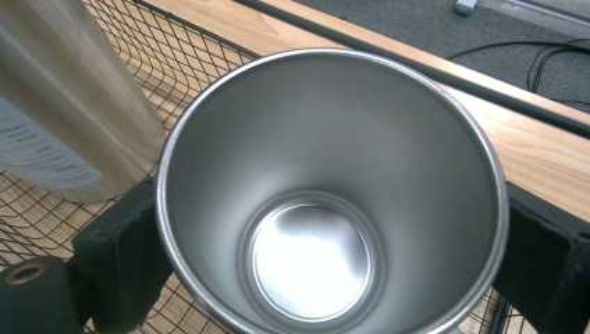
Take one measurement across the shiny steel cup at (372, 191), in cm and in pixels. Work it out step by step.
True span ≈ 8.0 cm
Opposite edges: (157, 191), (504, 191)
Span in the image = 504 - 157 = 347 px
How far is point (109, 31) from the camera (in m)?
0.279
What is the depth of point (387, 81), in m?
0.088
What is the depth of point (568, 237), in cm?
6.1
